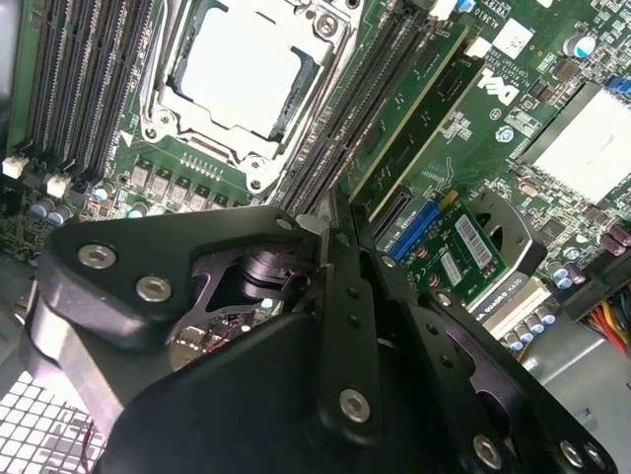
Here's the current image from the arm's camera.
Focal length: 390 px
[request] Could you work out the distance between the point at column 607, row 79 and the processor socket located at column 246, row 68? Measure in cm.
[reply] Around 15.9 cm.
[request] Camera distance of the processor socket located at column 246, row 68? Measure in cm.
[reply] Around 16.5 cm.
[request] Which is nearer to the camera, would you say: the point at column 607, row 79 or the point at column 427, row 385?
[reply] The point at column 427, row 385.
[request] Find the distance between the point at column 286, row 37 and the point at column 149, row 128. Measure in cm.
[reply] Around 7.9 cm.
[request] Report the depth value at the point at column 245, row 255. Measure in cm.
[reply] Around 11.1 cm.
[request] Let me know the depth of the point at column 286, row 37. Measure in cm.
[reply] Around 15.9 cm.
